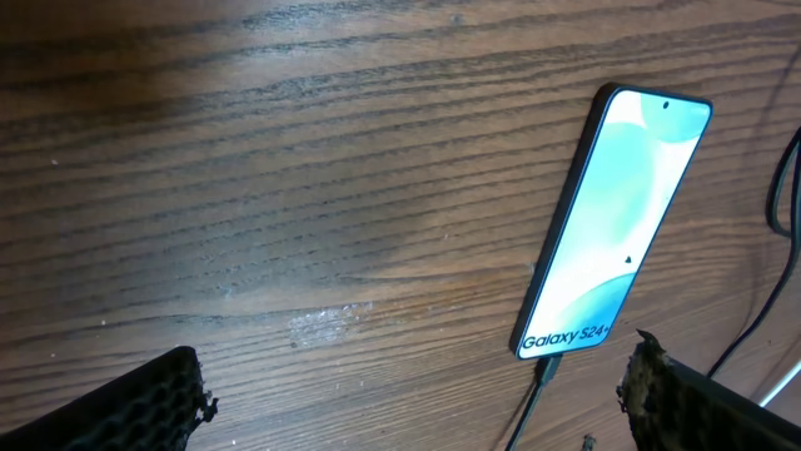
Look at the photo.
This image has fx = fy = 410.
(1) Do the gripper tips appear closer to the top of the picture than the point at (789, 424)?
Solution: yes
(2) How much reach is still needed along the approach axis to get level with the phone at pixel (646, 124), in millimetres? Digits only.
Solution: 121
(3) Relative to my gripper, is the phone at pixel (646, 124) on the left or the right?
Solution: right
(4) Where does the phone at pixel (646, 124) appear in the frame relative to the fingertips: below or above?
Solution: above
